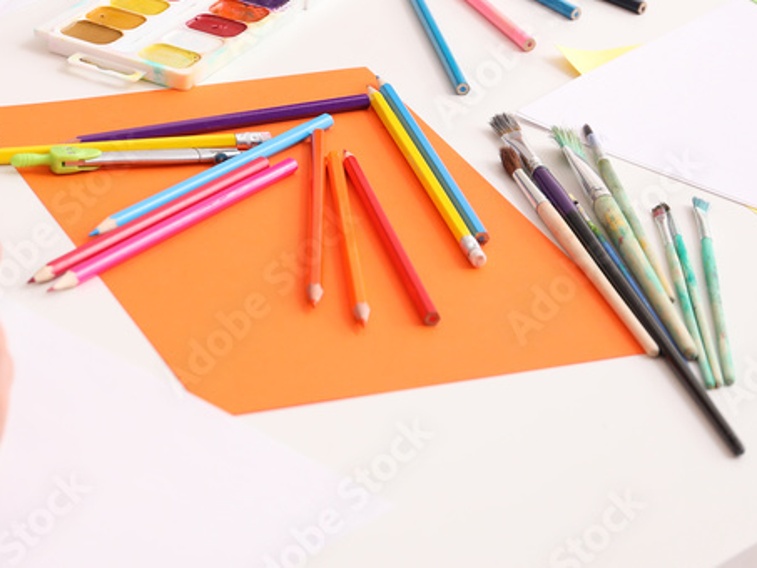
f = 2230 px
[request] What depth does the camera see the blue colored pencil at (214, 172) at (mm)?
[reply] Somewhere near 1096 millimetres.
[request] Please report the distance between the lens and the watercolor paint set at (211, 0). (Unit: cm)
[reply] 126.7 centimetres or so.
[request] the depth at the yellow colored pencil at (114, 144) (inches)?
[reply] It's roughly 44.1 inches from the lens.
